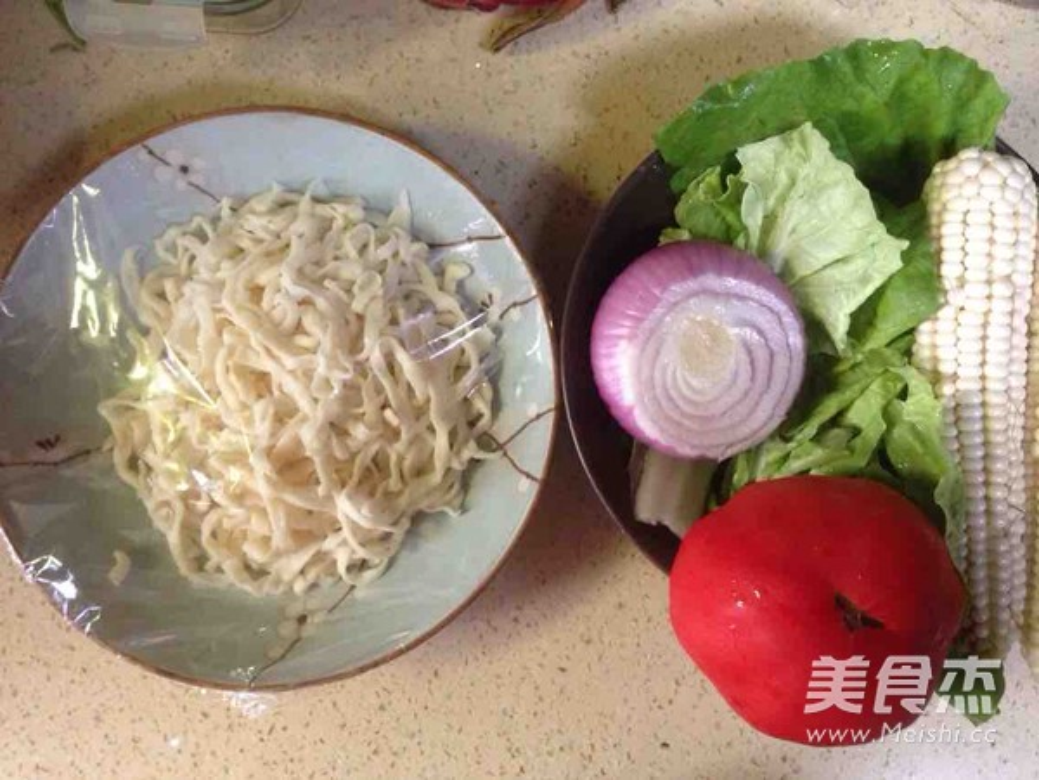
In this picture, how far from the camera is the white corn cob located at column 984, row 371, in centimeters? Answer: About 54.2cm
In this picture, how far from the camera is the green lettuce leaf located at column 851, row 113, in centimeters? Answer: About 55.4cm
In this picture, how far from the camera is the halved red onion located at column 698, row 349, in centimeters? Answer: About 53.6cm
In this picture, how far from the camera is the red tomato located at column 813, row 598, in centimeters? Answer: About 48.5cm
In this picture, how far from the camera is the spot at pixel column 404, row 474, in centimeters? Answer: About 56.6cm
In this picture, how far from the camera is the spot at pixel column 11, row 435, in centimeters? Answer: About 55.9cm
